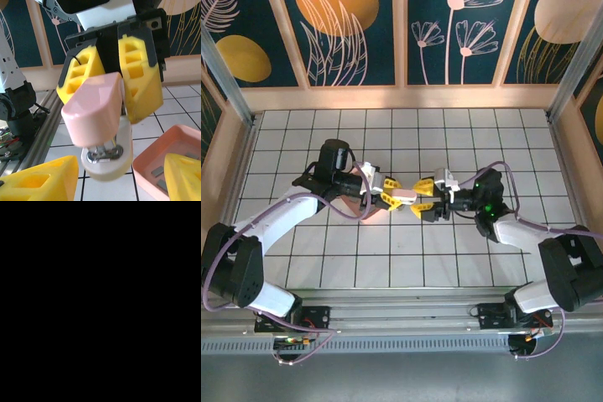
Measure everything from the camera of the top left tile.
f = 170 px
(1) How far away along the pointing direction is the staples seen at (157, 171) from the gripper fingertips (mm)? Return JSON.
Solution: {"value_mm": 168}
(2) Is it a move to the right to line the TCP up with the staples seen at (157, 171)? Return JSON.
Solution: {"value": true}
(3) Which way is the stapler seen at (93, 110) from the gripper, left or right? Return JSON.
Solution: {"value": "left"}
